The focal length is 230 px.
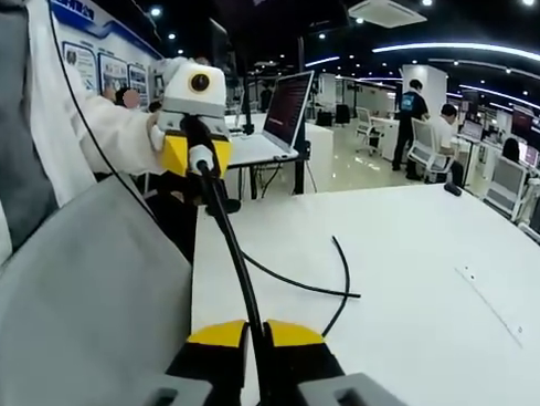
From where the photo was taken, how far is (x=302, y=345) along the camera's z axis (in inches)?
3.09

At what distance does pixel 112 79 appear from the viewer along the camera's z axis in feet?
6.75

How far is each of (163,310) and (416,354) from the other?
404 millimetres

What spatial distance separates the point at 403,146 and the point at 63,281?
12.816 ft

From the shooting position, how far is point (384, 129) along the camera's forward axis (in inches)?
151.43

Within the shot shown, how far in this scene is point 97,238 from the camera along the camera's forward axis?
0.807ft

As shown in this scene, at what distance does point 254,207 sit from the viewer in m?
0.68

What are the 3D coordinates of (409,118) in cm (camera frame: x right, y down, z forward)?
(203.9, -125.6, 281.5)

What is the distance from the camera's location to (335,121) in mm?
5621

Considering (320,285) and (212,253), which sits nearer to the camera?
(320,285)

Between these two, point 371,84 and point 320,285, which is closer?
point 320,285

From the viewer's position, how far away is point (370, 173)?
129.44 inches

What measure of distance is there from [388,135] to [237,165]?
13.285ft

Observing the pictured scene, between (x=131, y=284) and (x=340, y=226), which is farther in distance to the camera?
(x=340, y=226)

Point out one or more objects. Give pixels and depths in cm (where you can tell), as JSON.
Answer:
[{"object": "gland", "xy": [201, 158], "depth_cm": 18.8}, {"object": "black cable", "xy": [229, 240]}]

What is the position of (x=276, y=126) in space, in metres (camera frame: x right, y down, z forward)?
(0.024, -0.261, 0.766)

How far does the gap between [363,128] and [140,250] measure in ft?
15.33

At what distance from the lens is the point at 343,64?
489.6 cm
